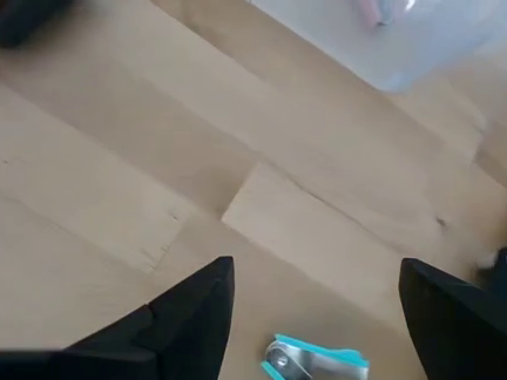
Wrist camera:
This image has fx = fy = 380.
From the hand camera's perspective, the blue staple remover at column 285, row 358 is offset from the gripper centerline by 89 mm down.
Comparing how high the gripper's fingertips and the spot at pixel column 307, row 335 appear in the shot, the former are higher.
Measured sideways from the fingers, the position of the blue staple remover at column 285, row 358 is 10 mm to the left.
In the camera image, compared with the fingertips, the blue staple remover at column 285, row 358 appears lower.
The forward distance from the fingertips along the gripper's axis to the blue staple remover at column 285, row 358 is 67 mm.
